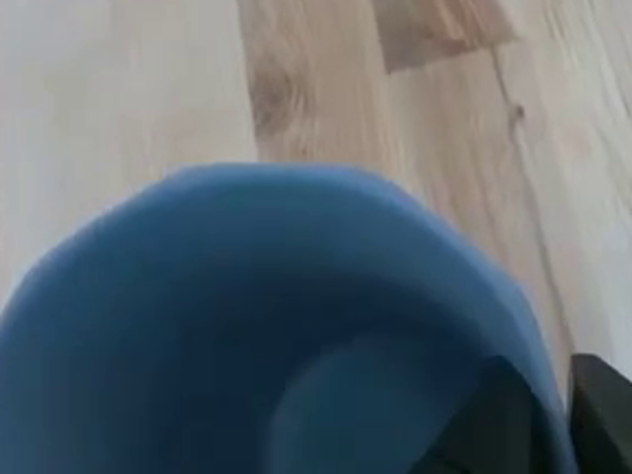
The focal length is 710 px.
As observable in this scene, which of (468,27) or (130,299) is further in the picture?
(468,27)

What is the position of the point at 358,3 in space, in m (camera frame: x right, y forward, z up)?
(0.014, 0.230, 0.074)

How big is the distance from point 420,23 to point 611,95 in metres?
0.063

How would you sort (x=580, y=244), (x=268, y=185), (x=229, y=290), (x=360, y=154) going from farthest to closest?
1. (x=360, y=154)
2. (x=580, y=244)
3. (x=229, y=290)
4. (x=268, y=185)

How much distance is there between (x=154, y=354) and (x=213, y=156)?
0.108 meters

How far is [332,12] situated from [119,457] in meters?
0.154

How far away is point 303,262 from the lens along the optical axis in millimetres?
132

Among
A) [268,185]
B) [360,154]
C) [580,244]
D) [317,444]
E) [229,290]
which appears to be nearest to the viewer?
[268,185]

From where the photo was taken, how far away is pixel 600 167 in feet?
0.617

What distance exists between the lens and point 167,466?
139mm

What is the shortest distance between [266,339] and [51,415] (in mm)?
41

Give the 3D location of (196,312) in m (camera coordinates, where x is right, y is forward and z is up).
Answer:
(-0.020, 0.133, -0.014)

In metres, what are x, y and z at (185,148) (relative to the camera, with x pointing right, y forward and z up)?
(-0.039, 0.235, 0.027)

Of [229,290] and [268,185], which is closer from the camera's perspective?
[268,185]

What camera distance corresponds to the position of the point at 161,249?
121 mm

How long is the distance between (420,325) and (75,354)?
62 millimetres

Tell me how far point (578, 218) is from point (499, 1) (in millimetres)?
74

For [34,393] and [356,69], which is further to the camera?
[356,69]

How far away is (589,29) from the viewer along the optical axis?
0.660 feet

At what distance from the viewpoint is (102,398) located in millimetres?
126

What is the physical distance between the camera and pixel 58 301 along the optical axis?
4.62 inches

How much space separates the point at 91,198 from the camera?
24.0 centimetres

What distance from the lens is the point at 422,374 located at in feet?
0.481
